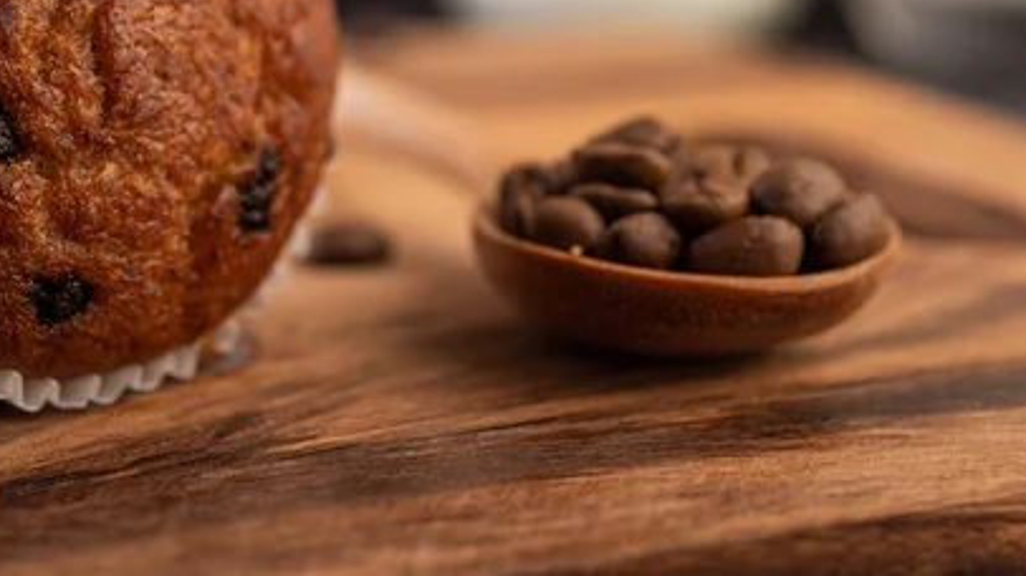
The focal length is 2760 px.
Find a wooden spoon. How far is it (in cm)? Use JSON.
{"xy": [670, 296], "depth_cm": 28.4}
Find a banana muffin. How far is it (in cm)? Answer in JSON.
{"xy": [49, 51], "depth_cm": 27.4}
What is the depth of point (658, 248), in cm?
28.6
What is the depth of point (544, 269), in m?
0.29
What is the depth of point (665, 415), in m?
0.28
